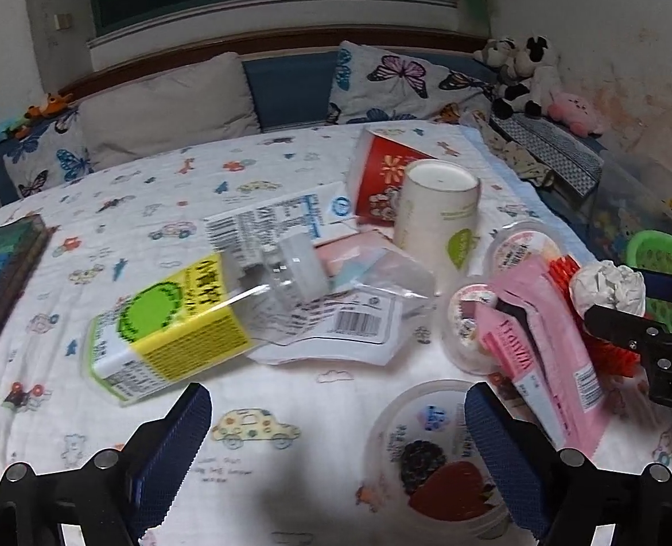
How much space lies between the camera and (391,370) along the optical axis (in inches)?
8.43

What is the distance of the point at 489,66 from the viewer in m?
1.147

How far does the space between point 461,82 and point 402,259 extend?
3.892ft

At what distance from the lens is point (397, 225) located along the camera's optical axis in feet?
0.857

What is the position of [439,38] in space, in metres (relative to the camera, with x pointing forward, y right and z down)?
(1.320, 0.472, -1.084)

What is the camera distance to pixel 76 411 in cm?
18.5

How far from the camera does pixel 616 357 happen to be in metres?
0.175

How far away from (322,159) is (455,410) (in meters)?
0.360

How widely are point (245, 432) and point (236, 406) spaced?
19 mm

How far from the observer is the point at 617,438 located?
0.158 m

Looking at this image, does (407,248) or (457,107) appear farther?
(457,107)

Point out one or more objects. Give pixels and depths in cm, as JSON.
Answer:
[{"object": "fruit yogurt cup", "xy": [428, 469], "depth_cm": 14.9}, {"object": "bedspread", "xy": [47, 427], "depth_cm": 17.3}]

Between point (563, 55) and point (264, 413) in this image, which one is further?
point (563, 55)

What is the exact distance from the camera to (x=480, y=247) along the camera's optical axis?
304 millimetres

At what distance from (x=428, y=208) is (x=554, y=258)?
0.339ft

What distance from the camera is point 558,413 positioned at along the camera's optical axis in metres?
0.153

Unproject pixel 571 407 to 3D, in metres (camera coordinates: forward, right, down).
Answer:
(0.159, 0.136, 0.075)

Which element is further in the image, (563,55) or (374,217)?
(563,55)
